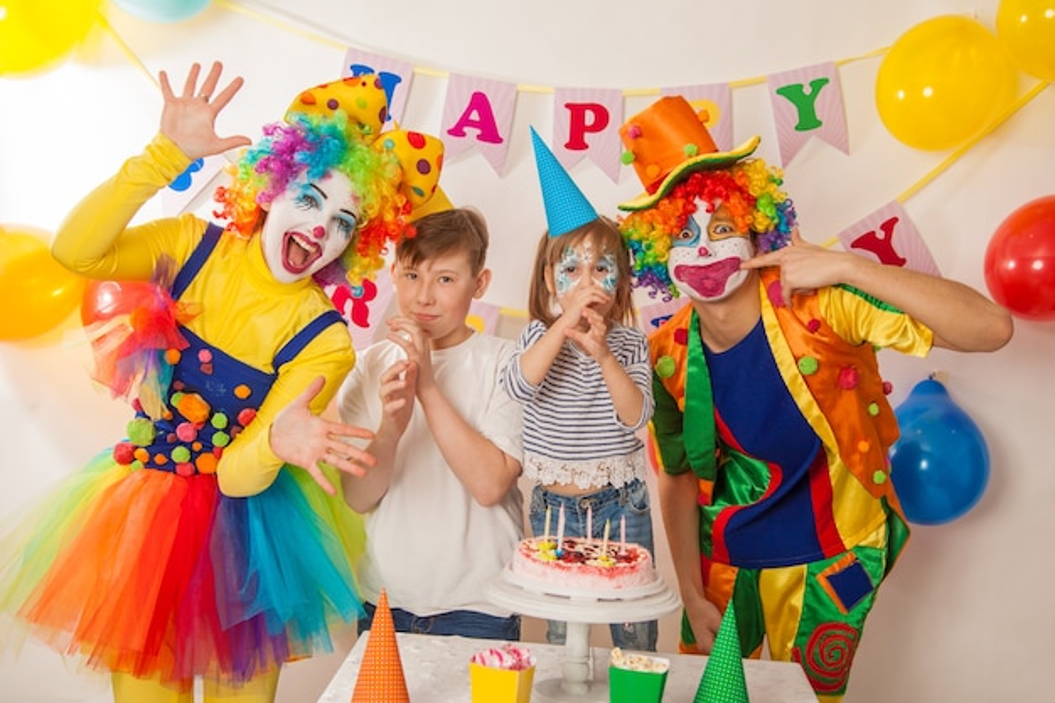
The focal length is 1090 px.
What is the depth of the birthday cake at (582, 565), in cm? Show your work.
Endpoints: (504, 572), (660, 581)
True size ≈ 26.5 cm
Size in the image = √((660 - 504)² + (581 - 572)²) = 156 px
Depth = focal length · true size / size in the image = 1090 · 26.5 / 156 = 185.2 cm
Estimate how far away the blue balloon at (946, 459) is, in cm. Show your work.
Endpoints: (932, 376), (932, 525)
True size ≈ 39.2 cm
Size in the image = 525 - 376 = 149 px
Depth = focal length · true size / size in the image = 1090 · 39.2 / 149 = 286.8 cm
